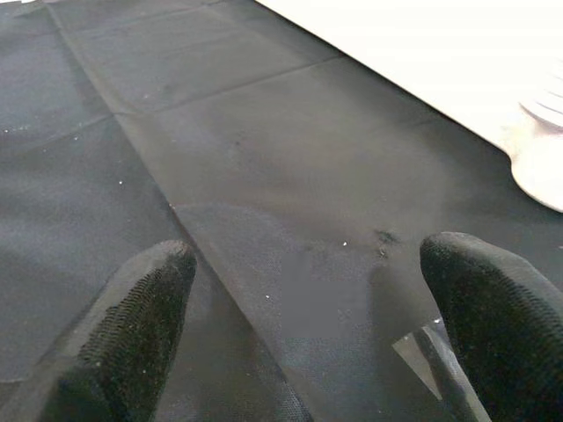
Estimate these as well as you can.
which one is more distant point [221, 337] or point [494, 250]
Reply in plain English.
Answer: Probably point [221, 337].
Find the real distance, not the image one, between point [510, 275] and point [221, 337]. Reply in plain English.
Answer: Close to 8.7 centimetres.
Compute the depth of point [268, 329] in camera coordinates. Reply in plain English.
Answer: Depth: 12.0 centimetres.
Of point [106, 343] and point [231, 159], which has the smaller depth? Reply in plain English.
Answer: Point [106, 343] is nearer.
